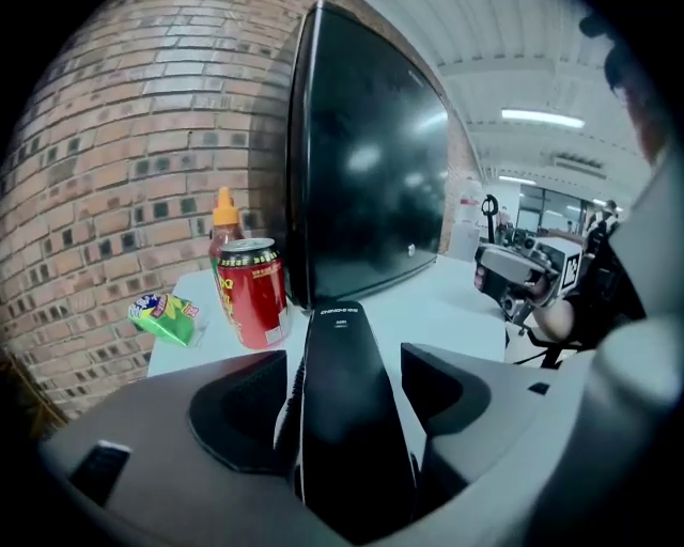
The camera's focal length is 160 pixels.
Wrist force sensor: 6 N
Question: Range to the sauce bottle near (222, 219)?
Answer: 16.2 cm

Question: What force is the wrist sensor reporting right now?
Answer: The wrist sensor is reporting 6 N.

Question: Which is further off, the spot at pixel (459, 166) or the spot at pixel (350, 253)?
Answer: the spot at pixel (459, 166)

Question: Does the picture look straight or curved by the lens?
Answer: Curved, like a fisheye view

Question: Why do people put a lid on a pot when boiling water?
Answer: A lid traps heat, so the water boils faster and uses less energy.

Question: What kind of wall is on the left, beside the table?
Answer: A brick wall

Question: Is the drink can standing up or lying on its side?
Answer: Standing upright

